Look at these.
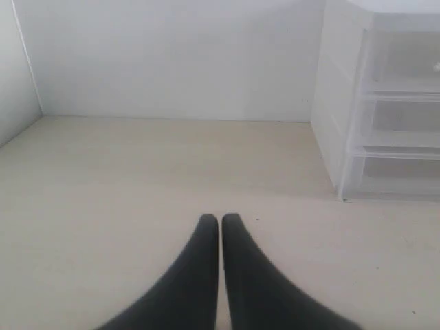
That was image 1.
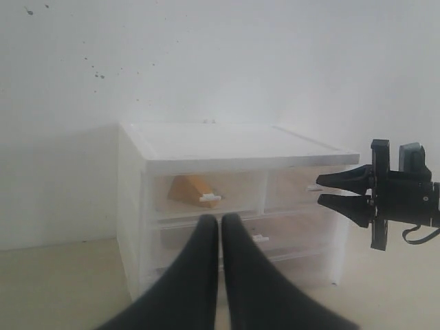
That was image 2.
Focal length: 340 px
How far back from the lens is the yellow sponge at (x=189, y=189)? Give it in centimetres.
44.1
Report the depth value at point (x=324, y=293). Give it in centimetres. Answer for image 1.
29.8
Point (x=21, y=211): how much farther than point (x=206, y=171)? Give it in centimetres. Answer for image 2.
13.4
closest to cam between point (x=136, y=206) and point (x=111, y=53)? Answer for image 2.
point (x=136, y=206)
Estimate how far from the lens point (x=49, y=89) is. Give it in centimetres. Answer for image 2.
53.3
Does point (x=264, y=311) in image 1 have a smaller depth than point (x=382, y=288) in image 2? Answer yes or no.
Yes
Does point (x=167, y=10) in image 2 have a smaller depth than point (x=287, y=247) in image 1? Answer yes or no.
No
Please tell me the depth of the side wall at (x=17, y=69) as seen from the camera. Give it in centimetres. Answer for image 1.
60.8
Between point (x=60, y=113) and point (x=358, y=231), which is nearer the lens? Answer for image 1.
point (x=358, y=231)
